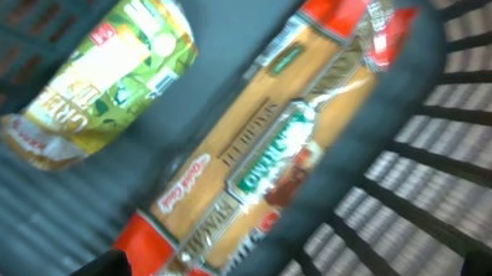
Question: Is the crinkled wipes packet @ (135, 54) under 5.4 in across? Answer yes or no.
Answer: Yes.

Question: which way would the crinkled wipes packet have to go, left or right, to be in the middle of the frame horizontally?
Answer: Right.

